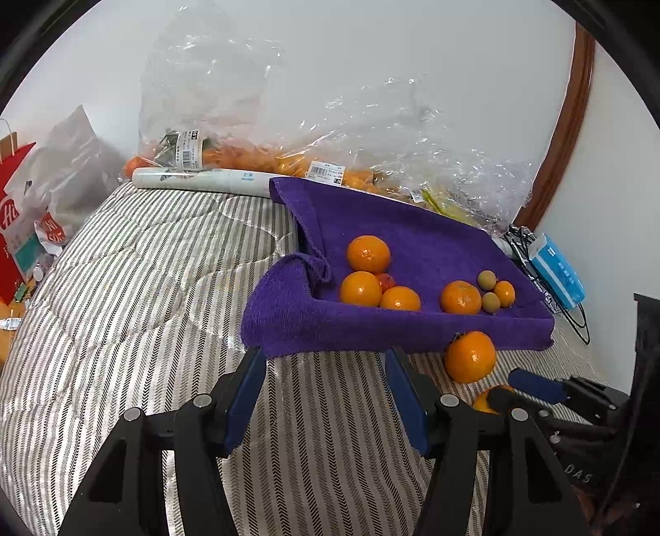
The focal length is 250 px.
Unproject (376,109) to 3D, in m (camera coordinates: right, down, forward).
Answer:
(0.083, -0.290, 0.334)

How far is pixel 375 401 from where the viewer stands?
155mm

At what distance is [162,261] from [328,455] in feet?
0.670

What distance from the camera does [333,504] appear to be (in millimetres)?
99

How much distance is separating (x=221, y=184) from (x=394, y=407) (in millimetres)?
313

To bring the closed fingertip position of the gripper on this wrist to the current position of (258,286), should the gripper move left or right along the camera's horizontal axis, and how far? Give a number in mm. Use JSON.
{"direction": "left", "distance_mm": 43}

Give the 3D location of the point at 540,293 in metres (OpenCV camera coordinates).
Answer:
(0.300, 0.010, 0.260)

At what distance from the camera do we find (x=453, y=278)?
288mm

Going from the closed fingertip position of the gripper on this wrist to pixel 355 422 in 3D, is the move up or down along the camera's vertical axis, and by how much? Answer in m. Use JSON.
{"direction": "down", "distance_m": 0.050}

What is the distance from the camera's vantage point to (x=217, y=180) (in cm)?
28.7

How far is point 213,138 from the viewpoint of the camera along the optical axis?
0.309 m

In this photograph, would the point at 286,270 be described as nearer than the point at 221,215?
Yes

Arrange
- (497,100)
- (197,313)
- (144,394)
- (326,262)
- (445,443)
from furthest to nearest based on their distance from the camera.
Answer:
(497,100)
(326,262)
(197,313)
(144,394)
(445,443)

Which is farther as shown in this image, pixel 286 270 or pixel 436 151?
pixel 436 151

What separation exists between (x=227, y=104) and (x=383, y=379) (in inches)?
13.55

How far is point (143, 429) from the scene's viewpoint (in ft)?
0.183

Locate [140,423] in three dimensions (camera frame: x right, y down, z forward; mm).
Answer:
(-60, 44, 57)

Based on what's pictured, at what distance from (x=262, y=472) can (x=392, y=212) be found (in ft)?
1.074

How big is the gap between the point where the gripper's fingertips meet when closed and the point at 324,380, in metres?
0.040

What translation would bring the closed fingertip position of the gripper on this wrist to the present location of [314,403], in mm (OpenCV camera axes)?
(-6, 38, 14)

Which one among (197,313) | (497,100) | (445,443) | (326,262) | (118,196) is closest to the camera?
(445,443)

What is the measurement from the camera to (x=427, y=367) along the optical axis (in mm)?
185

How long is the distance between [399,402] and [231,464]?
0.094 m

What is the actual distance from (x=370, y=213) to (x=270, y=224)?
5.19 inches

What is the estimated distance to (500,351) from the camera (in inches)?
8.72

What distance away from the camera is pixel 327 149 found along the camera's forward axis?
36.4 centimetres

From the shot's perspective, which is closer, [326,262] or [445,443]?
[445,443]
